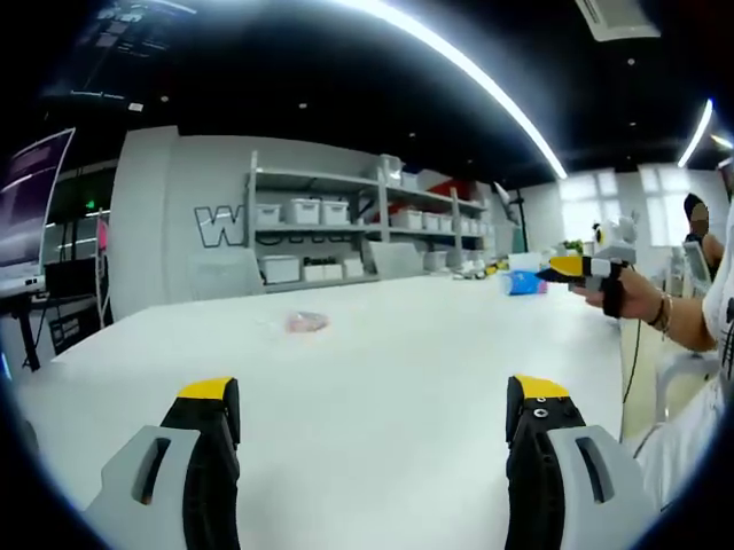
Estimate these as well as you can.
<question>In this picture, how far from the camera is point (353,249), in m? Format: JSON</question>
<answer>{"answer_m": 3.24}</answer>
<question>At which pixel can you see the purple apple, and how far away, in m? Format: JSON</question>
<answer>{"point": null, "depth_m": null}</answer>
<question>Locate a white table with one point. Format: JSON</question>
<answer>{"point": [390, 355]}</answer>
